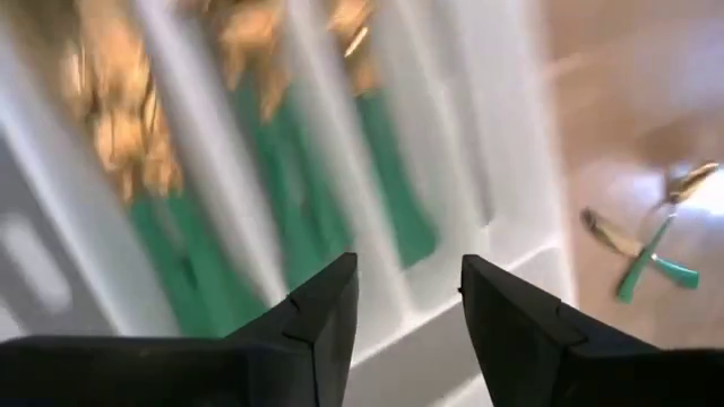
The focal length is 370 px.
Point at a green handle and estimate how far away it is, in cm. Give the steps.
Pixel: (641, 260)
Edges: (622, 299), (658, 229)
Apparent size = √((658 − 622)² + (299 − 229)²) = 79 px
Actual size ≈ 8.0 cm
Depth = focal length × actual size / apparent size = 370 × 8.0 / 79 = 37.5 cm
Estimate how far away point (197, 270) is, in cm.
16.4
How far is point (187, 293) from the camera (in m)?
0.165
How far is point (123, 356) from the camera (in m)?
0.035
